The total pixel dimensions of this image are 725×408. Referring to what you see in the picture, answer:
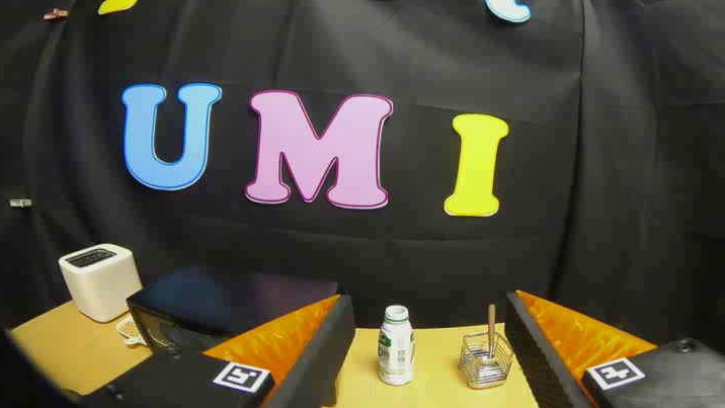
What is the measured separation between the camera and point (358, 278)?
0.874 meters

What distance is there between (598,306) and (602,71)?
0.896 meters

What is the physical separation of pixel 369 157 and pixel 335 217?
19.4cm

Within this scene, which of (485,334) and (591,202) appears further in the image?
(591,202)

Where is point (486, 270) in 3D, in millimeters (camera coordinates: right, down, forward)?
(348, 232, 903)

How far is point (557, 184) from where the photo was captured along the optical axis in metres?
0.898

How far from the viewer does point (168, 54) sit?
765 mm

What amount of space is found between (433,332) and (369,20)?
957mm

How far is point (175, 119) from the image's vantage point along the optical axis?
2.598 feet

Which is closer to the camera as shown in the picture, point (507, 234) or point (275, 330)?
point (275, 330)

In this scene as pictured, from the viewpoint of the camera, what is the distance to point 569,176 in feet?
2.953

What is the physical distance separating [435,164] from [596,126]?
569 mm

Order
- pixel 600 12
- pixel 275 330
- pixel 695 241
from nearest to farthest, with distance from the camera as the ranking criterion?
pixel 275 330 → pixel 695 241 → pixel 600 12

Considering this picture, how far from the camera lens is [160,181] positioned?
80.7cm

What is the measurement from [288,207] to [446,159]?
0.439 metres

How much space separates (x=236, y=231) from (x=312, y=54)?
0.569 m

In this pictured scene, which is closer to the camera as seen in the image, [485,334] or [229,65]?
[485,334]

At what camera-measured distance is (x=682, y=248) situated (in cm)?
57.9

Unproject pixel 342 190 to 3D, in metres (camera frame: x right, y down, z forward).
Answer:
(-0.051, -0.037, 0.843)

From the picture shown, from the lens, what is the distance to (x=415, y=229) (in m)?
0.871

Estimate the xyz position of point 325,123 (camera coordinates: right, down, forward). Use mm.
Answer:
(-99, -232, 822)

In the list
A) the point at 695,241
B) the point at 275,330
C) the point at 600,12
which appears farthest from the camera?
the point at 600,12

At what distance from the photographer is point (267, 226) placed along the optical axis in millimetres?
842
